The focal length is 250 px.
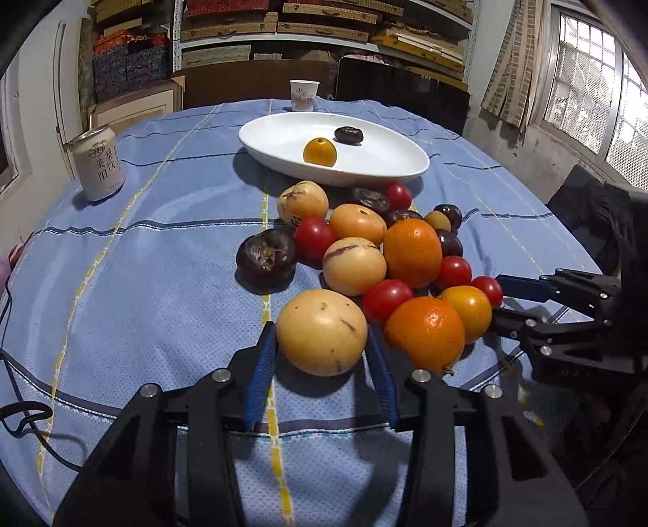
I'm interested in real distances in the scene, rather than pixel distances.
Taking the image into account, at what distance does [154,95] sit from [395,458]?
63.19 inches

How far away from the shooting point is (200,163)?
0.941 feet

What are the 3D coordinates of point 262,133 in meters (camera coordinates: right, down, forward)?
(-0.083, -0.191, 0.313)

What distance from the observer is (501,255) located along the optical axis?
21.9cm

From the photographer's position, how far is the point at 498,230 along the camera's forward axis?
254 millimetres

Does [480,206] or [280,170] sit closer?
[280,170]

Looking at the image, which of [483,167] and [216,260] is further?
[483,167]

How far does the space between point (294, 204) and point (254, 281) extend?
65mm

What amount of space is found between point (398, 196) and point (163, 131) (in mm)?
498

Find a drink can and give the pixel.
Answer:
[99,163]

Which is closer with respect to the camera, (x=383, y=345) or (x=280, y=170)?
(x=383, y=345)

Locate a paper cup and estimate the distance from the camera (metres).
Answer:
(304, 94), 0.494 metres

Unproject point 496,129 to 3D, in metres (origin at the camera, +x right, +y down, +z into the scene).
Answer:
(1.218, -0.951, 1.205)

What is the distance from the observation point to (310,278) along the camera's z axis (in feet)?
0.563

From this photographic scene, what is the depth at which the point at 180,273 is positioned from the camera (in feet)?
0.529

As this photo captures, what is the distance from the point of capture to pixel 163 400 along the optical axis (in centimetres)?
6.1

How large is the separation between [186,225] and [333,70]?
4.745ft

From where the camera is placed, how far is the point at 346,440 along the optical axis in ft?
0.313

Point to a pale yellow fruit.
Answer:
[322,331]

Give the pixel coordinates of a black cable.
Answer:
[28,412]

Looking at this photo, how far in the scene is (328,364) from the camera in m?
0.099
